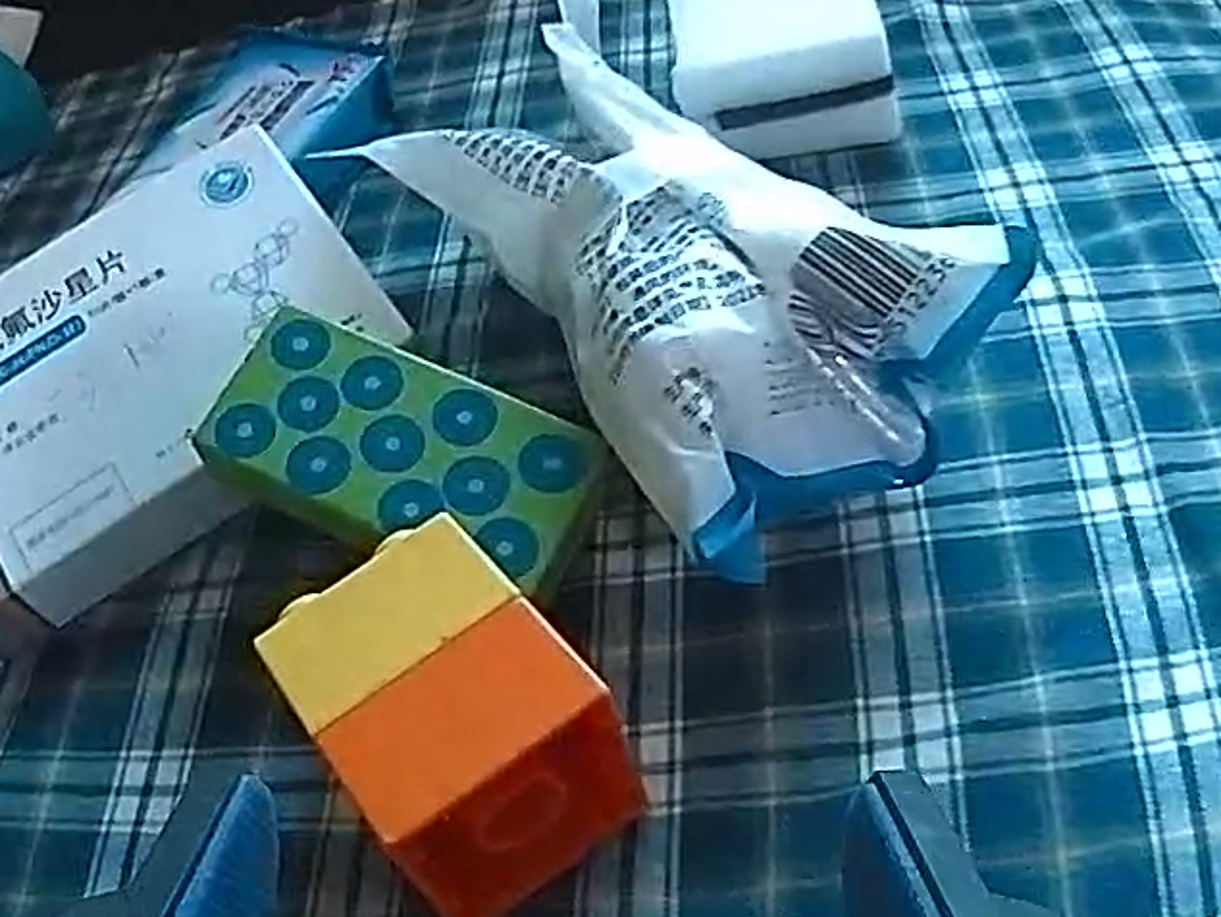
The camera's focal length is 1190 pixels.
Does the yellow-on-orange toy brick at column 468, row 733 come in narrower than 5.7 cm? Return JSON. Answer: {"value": true}
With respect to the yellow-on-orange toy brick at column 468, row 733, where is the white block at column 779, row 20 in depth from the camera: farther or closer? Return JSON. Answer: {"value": "farther"}
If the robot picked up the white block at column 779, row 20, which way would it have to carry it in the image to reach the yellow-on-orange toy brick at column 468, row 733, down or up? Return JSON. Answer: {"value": "down"}
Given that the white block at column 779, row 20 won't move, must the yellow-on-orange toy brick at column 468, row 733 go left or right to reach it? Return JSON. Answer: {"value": "right"}
